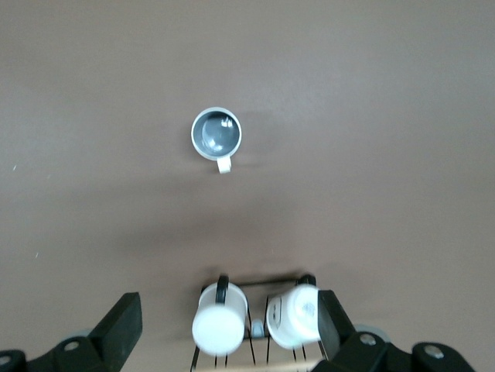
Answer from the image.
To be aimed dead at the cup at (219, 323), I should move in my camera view down.
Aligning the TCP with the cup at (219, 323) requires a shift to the left.
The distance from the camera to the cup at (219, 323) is 0.483 m.
